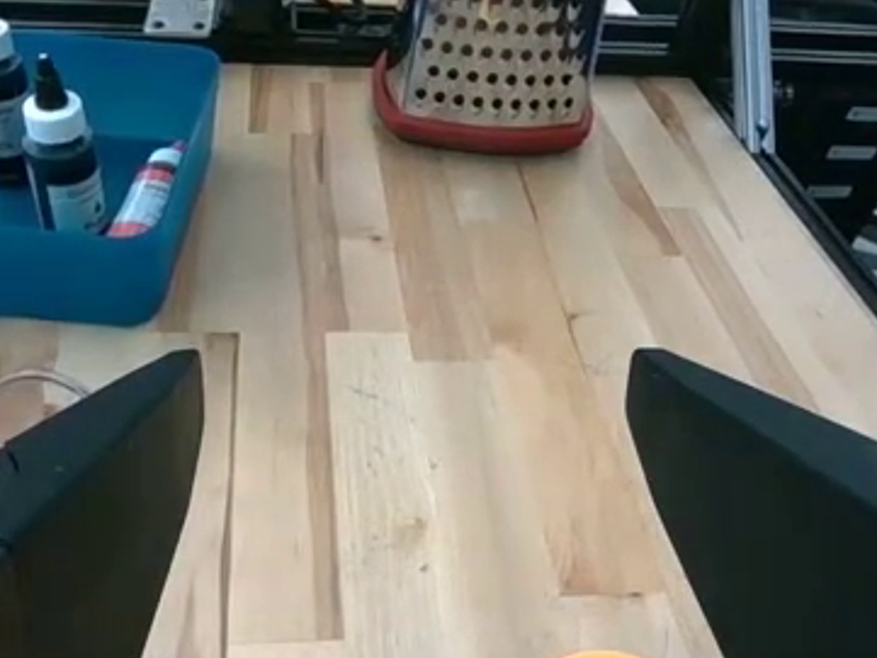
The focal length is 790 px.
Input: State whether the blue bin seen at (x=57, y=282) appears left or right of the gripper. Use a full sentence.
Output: Horizontally, the blue bin is offset from the gripper to the left.
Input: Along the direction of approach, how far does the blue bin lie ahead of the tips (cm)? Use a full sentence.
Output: To be level with the blue bin, the gripper must still advance 25 centimetres.
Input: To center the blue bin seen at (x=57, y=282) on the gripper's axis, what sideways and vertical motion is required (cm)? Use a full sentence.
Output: The alignment correction needed for the blue bin seen at (x=57, y=282) in the gripper's own frame is 15 centimetres left and 9 centimetres down.
